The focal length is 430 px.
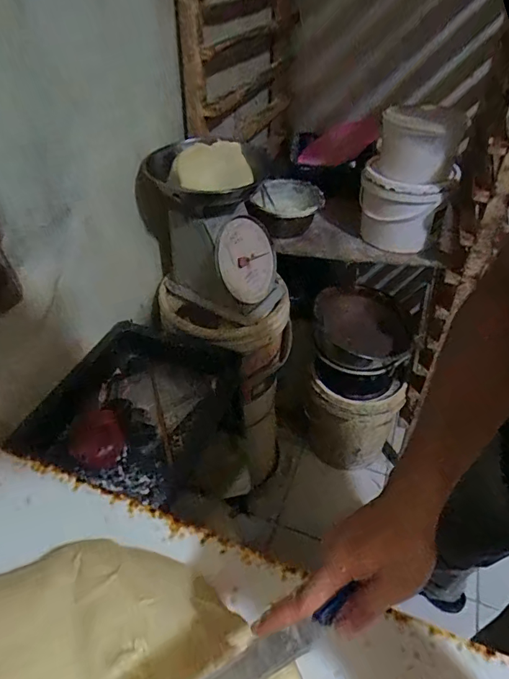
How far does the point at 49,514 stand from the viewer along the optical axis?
617 mm

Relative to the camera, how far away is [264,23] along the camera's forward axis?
111.2 centimetres

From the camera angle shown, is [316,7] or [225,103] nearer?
[225,103]

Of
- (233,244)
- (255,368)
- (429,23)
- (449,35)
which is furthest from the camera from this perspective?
(429,23)

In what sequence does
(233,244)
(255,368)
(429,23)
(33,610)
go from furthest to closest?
1. (429,23)
2. (255,368)
3. (233,244)
4. (33,610)

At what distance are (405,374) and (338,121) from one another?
2.609 feet

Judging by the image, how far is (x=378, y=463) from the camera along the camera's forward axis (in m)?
1.484

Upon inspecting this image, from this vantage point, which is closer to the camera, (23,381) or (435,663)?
(435,663)

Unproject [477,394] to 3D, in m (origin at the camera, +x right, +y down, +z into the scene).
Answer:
(0.203, 0.050, 0.393)

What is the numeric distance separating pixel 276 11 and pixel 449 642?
55.51 inches

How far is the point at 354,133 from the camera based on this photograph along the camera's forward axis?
1303 millimetres

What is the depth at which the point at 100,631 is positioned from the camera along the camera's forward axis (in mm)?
434

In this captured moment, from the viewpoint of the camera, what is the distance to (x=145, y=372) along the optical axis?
2.958 ft

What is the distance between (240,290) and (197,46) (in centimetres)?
47.5

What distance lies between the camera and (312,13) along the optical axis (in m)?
1.176

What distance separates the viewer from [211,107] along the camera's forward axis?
3.118ft

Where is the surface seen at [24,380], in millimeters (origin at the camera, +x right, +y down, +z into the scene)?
(-412, 73, 773)

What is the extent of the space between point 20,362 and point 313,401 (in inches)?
34.85

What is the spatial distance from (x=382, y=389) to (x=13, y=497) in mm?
986

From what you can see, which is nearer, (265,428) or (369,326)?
(265,428)

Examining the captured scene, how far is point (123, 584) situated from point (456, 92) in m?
1.340

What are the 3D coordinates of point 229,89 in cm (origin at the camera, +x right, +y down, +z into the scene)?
(-5.8, -58.6, 101.3)

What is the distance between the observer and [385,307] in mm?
1391
